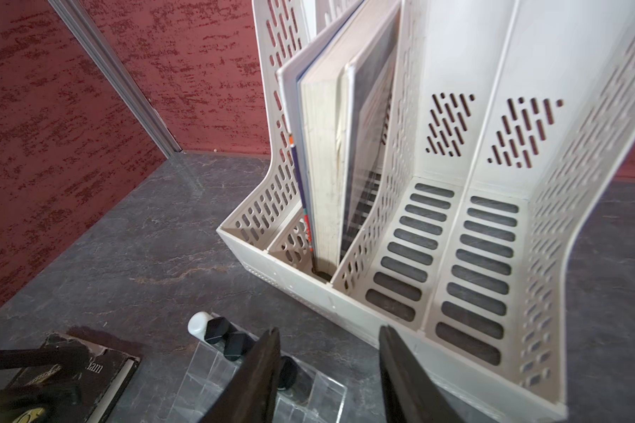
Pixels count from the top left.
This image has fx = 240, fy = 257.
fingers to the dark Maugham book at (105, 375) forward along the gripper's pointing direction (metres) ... 0.095
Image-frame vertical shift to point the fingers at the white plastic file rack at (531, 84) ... up
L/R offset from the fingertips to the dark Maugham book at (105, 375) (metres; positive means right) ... -0.249
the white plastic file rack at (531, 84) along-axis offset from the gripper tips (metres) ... 0.210
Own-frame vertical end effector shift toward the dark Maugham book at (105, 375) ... down
